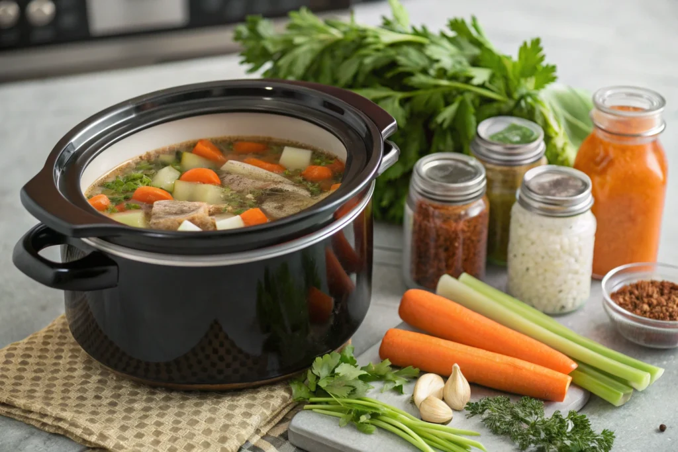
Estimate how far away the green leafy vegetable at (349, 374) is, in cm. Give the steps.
Opposite edges: (290, 382), (418, 374)
Real span ~ 10.9 cm
Apparent span = sqrt((418 - 290)**2 + (382 - 374)**2) = 128 px
Focal length ~ 1680 px
Depth = focal length * real span / apparent span = 1680 * 10.9 / 128 = 143.1 cm
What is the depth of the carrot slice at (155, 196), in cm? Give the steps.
Opposite edges: (132, 195), (173, 198)
Real span ~ 3.5 cm
Apparent span = sqrt((173 - 132)**2 + (198 - 195)**2) = 41 px
Depth = focal length * real span / apparent span = 1680 * 3.5 / 41 = 143.4 cm
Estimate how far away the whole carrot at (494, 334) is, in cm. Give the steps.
Opposite edges: (401, 299), (570, 372)
Real span ~ 16.5 cm
Apparent span = sqrt((570 - 401)**2 + (372 - 299)**2) = 184 px
Depth = focal length * real span / apparent span = 1680 * 16.5 / 184 = 150.7 cm
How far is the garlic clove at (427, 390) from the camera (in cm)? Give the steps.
Opposite edges: (419, 377), (419, 407)
Real span ~ 2.6 cm
Apparent span = 407 - 377 = 30 px
Depth = focal length * real span / apparent span = 1680 * 2.6 / 30 = 145.6 cm
